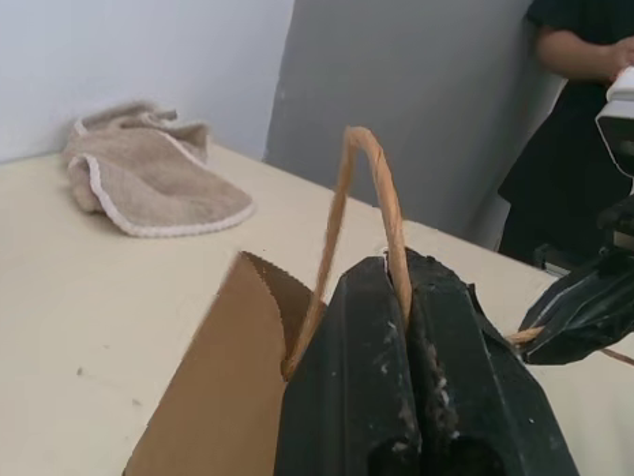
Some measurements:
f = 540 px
Input: Does point x=618, y=278 or point x=319, y=22 sit farther from the camera?
Output: Point x=319, y=22 lies farther out.
Input: point x=247, y=231 further than 80 centimetres from cam
Output: no
Input: What's the range from the camera to point x=64, y=161? No need to be exact.
Output: 58 centimetres, roughly.
Input: What's the distance from my viewpoint to point x=367, y=321? No need to be exact.
Output: Maybe 7 centimetres.
Input: Tell me the distance from the camera to point x=173, y=112. No need to be exact.
Output: 70 centimetres.
Input: Tell me the distance from the viewpoint to point x=191, y=147. No need to be exact.
Output: Roughly 70 centimetres.
